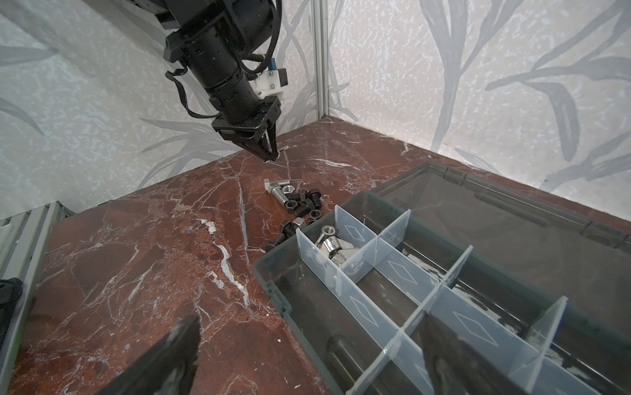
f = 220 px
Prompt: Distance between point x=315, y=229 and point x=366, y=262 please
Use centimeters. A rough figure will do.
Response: 8cm

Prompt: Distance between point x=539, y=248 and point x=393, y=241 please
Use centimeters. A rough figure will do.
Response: 19cm

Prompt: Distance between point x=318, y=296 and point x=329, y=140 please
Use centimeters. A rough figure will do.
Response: 41cm

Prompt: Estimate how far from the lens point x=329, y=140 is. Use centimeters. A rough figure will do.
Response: 59cm

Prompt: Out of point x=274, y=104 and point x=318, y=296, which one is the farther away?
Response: Point x=274, y=104

